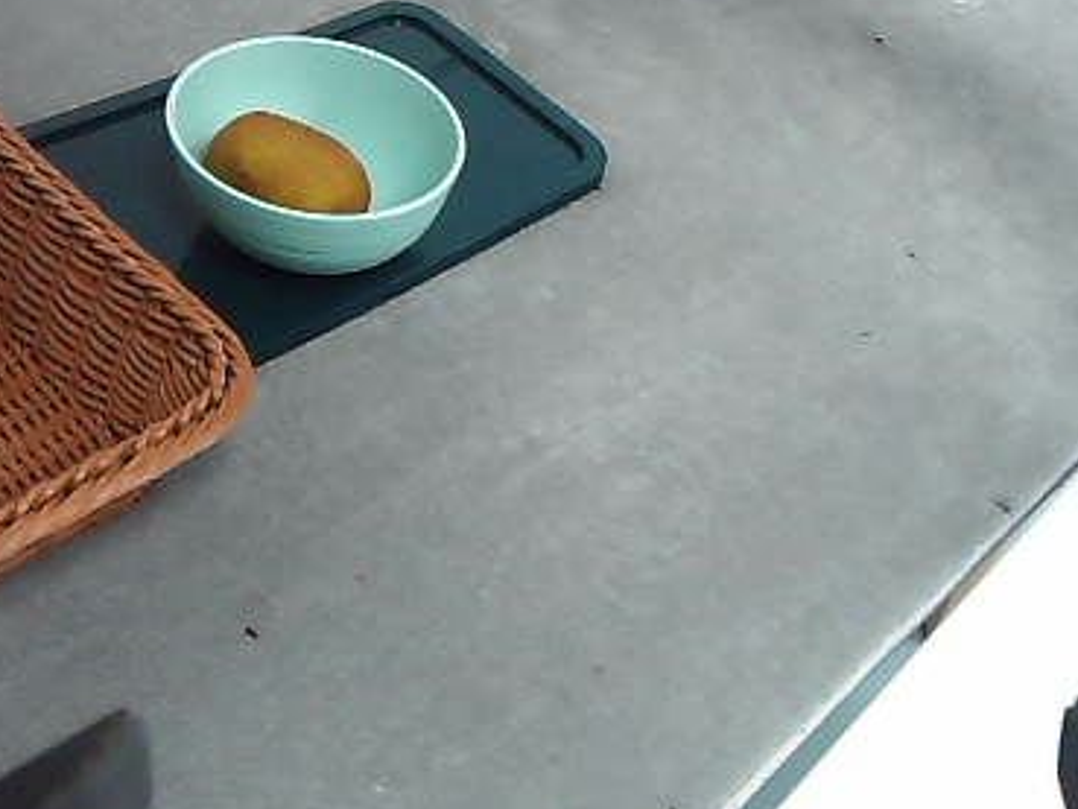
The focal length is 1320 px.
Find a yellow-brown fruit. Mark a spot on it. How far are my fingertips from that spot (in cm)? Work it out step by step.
Where the fingertips would meet: at (620, 740), depth ≈ 12.3 cm
Yellow-brown fruit: at (287, 159), depth ≈ 54.3 cm
Forward = object depth − fingertip depth = 54.3 − 12.3 = 42.0 cm
Right of the fingertips ≈ -13.3 cm
Down from the fingertips ≈ -13.7 cm
Total distance = √(forward² + right² + down²) = √(42.0² + (-13.3)² + (-13.7)²) = 46.1 cm
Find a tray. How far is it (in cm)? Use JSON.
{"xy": [503, 159], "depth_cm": 65.2}
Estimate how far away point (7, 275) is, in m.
0.499
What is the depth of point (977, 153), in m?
0.759
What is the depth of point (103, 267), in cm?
47.1
